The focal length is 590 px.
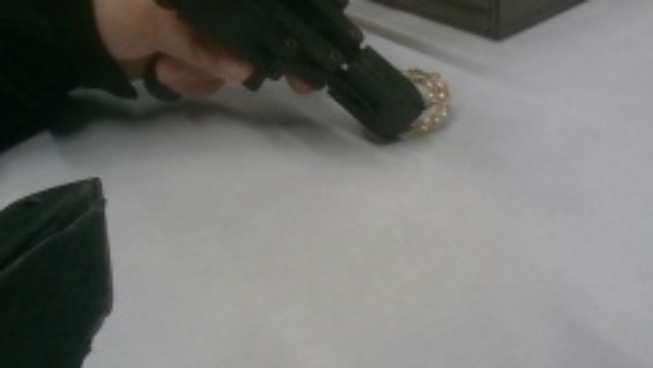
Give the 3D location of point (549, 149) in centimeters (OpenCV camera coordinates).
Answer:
(10.1, -1.6, 26.2)

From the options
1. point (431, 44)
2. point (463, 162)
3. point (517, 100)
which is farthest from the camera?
point (431, 44)

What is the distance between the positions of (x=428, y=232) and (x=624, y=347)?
0.079 meters

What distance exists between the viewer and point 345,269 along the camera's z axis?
0.220m

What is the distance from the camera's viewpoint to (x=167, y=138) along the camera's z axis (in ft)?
1.054

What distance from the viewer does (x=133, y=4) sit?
0.272 meters

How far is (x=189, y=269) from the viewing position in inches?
9.19

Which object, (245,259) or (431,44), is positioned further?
(431,44)

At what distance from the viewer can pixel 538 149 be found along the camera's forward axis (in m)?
0.263

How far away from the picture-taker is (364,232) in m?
0.235

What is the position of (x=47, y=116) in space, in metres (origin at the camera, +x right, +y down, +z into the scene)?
(-0.174, -0.042, 0.364)

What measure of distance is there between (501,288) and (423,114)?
4.60 inches

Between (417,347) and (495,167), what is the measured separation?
102 millimetres

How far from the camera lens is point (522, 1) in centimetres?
35.5

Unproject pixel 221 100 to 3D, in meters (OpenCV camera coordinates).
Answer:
(-0.063, -0.050, 0.350)

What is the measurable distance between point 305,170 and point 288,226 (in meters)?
0.041

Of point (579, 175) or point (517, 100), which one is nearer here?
point (579, 175)

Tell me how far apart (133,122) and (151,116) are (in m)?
0.011

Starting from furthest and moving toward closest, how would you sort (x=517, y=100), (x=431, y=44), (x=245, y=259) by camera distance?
(x=431, y=44) > (x=517, y=100) > (x=245, y=259)

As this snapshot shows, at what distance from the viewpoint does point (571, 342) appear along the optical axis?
17.9cm

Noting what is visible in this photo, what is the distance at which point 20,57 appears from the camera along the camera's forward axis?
30.0 cm

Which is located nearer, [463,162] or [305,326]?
[305,326]

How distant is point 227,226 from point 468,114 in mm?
134
